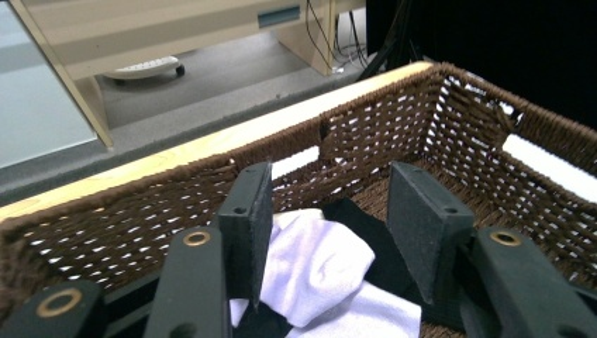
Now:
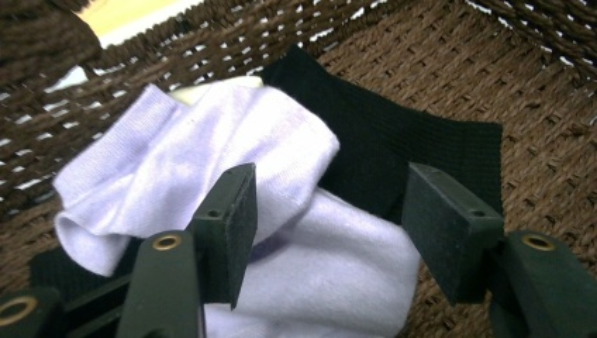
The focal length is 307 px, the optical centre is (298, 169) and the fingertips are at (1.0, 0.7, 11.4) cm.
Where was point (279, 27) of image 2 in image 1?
[333, 182]
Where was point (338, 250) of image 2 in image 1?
[376, 314]
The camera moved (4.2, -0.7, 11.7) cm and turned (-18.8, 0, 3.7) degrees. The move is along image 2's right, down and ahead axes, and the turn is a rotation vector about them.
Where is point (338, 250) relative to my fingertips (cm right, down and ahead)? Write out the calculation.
In image 1: (376, 314)
Lens distortion: small
Without the rotation = (376, 314) rotated by (18.8, 0, -3.7) degrees = (374, 199)
Disparity in y = 199 − 250 = -51 px
Pixels from centre = 199 − 169 = 30 px
Depth = (focal length × move down − pixels from centre × move ahead) / disparity = (307 × (-0.7) − 30 × 11.7) / (-51) = (-214.9 − 351) / (-51) = -565.9 / (-51) = 11.1 cm
Right of the camera = (x − centre x) × depth / focal length = (338 − 298) × 11.1 / 307 = 1.4 cm
Down from the camera = (y − centre y) × depth / focal length = (250 − 169) × 11.1 / 307 = 2.9 cm
Offset = (right, down, depth) − fingertips = (1.4, 2.9, 11.1) − (1.0, 0.7, 11.4) = (0.4, 2.2, -0.3) cm
Is that point where the fingertips would close? no
